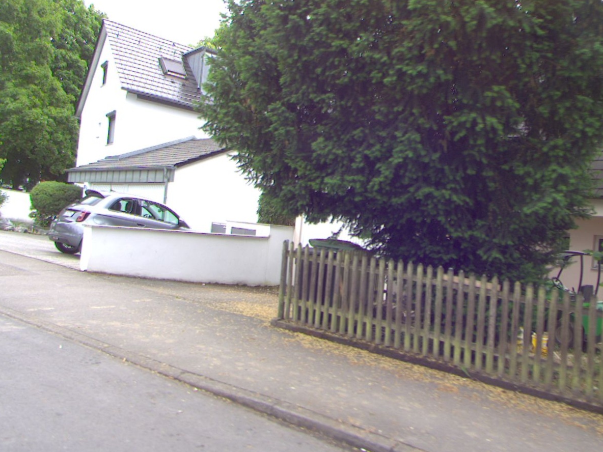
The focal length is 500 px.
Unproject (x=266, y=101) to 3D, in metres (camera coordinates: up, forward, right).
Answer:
(1.43, 6.06, -0.40)

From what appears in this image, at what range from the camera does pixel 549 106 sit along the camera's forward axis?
15.6 ft

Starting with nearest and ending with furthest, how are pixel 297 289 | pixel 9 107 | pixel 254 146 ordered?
pixel 297 289 < pixel 254 146 < pixel 9 107

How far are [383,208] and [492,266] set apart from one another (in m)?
1.78

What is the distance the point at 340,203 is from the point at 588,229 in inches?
354

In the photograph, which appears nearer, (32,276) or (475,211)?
(475,211)

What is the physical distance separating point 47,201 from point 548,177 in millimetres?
20234

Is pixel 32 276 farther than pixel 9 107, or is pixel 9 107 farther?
pixel 9 107

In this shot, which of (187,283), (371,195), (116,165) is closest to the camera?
(371,195)

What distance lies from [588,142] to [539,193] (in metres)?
0.69

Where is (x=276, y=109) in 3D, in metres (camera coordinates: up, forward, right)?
(1.25, 5.63, -0.26)

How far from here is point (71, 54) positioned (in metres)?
41.0

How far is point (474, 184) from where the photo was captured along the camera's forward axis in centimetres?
589

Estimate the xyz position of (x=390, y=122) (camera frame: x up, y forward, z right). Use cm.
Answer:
(126, 622, 112)

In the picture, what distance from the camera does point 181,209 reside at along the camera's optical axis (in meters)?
14.9

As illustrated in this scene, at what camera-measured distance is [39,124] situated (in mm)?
28255

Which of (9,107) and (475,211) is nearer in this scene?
(475,211)

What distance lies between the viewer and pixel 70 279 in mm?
8447

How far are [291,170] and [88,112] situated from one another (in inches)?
851

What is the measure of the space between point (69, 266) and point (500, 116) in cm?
789

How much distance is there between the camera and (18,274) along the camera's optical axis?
837 centimetres

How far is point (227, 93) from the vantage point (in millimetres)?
6430

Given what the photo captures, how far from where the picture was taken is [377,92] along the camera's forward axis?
5.39 metres
